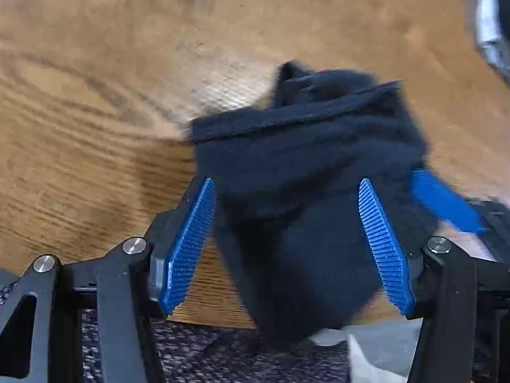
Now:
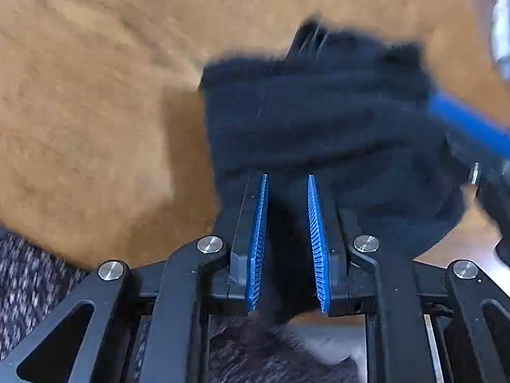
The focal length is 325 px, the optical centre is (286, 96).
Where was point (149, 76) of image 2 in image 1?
[119, 134]
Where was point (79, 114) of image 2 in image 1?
[64, 178]
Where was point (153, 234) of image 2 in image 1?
hidden
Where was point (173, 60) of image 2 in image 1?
[140, 115]
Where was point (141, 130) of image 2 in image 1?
[119, 186]
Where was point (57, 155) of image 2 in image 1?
[51, 216]
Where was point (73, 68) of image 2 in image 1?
[50, 136]
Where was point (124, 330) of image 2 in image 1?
on the gripper
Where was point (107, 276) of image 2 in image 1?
on the gripper
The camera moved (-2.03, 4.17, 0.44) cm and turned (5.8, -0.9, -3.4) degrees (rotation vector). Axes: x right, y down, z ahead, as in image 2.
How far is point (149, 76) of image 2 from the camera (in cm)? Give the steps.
Match in image 1: (119, 134)
Lens distortion: too large to triangulate
Depth by eye ~ 15.5 cm
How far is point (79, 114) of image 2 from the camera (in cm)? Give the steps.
Match in image 1: (64, 178)
Lens distortion: too large to triangulate
Depth by eye ~ 13.1 cm
